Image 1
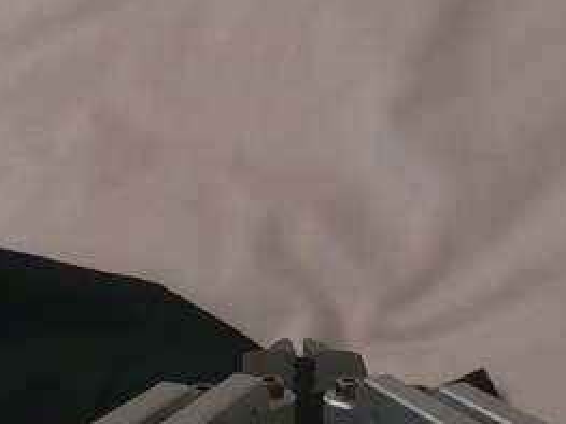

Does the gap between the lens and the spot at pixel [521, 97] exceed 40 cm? No.
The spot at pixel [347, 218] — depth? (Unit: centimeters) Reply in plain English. Depth: 27.2 cm.
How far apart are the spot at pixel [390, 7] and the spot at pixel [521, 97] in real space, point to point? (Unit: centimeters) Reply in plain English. Best guess: 7.1 cm.
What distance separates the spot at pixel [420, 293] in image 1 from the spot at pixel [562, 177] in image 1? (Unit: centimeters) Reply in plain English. The distance is about 5.6 cm.
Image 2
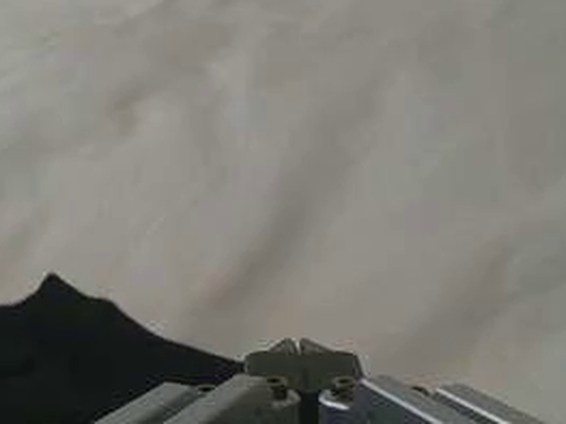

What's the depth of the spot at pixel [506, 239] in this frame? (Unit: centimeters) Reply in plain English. Depth: 30.0 cm.
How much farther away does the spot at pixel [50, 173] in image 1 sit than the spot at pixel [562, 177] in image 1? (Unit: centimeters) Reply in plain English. Looks like 7.1 cm.
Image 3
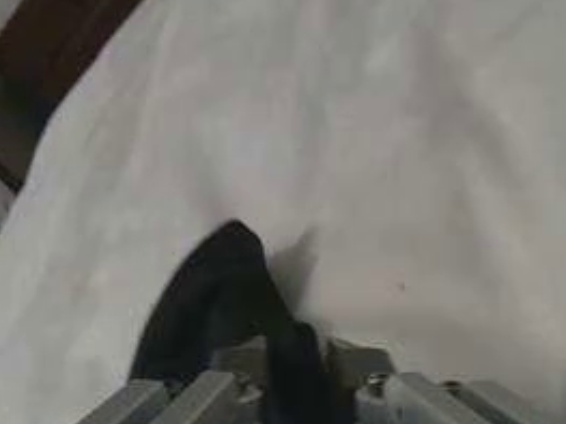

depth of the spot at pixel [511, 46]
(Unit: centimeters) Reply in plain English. Roughly 31.6 cm from the viewpoint.
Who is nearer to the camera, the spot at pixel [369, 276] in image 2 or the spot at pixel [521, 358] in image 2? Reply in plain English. Going with the spot at pixel [521, 358] in image 2.
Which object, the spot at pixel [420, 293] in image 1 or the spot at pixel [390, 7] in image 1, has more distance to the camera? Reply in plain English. Looks like the spot at pixel [390, 7] in image 1.
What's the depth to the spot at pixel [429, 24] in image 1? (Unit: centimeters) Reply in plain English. Somewhere near 31.3 cm.
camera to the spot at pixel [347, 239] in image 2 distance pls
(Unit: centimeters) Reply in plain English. Depth: 31.6 cm.
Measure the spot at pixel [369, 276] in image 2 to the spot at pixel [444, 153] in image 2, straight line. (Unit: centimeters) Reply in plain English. Approximately 7.6 cm.
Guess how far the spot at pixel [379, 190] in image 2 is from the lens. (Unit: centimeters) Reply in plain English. About 33.6 cm.
